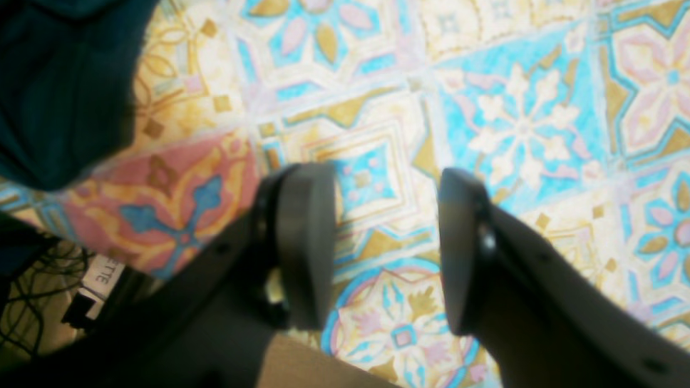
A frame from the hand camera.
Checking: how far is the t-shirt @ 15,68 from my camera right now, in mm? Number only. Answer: 169
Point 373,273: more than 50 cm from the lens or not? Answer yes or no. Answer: No
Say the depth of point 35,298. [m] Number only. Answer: 0.837
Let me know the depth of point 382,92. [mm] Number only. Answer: 197
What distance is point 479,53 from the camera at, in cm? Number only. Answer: 19.8
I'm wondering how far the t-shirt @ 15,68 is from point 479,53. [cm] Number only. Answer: 20.2
